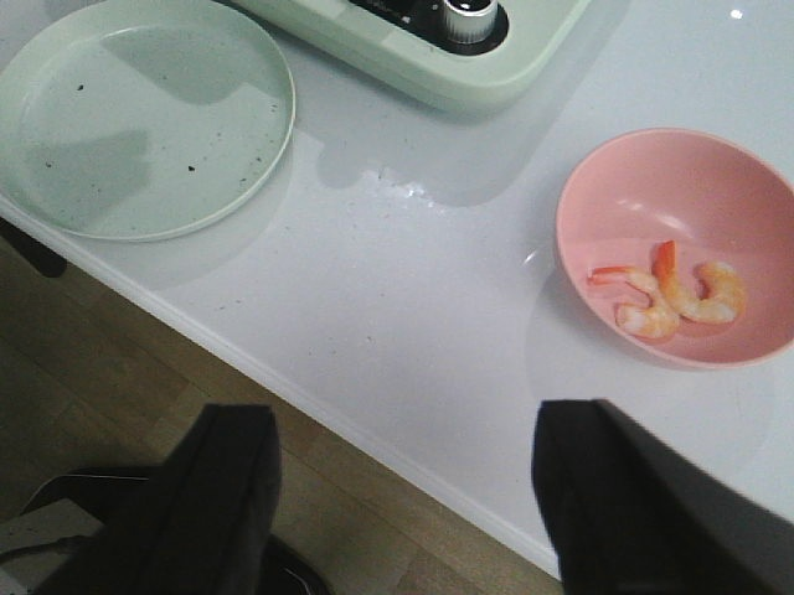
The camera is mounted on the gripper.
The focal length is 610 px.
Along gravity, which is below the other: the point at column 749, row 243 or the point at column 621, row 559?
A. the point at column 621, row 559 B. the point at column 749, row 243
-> B. the point at column 749, row 243
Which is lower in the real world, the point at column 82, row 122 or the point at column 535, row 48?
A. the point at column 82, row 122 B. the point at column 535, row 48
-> A. the point at column 82, row 122
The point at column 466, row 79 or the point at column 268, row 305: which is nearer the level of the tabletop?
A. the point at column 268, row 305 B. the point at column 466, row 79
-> A. the point at column 268, row 305
